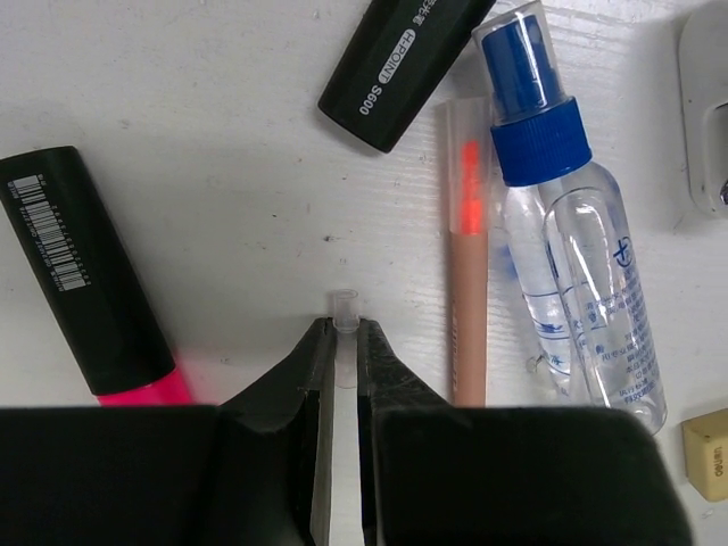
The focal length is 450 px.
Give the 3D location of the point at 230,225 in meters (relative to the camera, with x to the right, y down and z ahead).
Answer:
(-0.042, -0.016, 0.136)

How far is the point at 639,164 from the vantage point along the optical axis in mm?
137

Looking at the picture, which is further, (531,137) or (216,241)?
(216,241)

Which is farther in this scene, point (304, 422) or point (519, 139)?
point (519, 139)

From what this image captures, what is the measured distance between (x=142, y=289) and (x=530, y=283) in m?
0.122

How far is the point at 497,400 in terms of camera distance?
0.166m

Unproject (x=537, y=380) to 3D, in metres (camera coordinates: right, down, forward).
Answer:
(0.063, 0.037, 0.164)

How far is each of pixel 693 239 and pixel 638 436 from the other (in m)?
0.143

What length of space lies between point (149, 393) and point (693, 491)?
0.219m

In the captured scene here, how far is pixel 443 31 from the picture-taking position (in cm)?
11.0

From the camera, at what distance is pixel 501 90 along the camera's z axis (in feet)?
0.365

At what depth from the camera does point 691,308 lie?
6.15 inches

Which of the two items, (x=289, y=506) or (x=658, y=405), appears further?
(x=658, y=405)

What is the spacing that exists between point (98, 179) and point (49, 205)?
15 millimetres

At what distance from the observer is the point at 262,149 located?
0.422 feet

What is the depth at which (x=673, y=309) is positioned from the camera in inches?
6.15

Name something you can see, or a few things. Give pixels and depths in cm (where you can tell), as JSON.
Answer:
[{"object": "pencil", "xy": [465, 262], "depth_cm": 13.8}, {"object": "clear blue-capped bottle", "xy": [569, 239]}, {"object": "small clear tube", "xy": [344, 305]}, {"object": "pink-capped black marker", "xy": [80, 283], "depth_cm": 12.7}]

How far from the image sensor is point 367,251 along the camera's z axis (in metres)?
0.142
